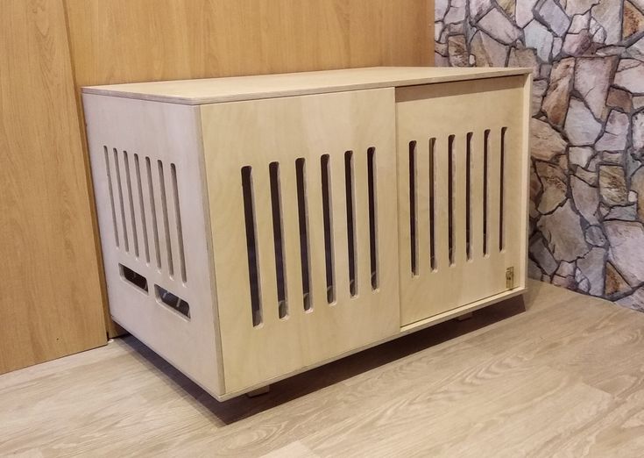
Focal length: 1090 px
Query: How much is the distance from the plywood dog crate at (307, 211) to pixel (472, 155)?
Result: About 0.5 m
Query: What is the Euclidean distance between pixel (93, 221) and pixel (158, 215)?
Result: About 0.4 m
Query: Say the depth of pixel (472, 155).
Result: About 2.7 m
